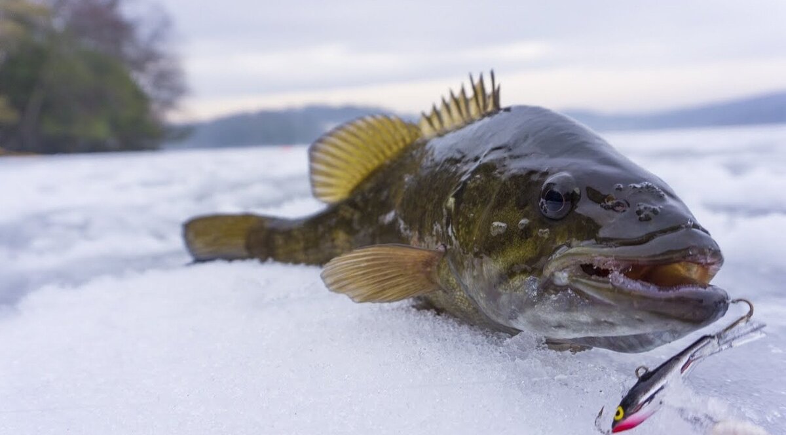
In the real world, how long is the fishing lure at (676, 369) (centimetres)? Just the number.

6.3

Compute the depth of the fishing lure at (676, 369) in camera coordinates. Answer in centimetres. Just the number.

22.0

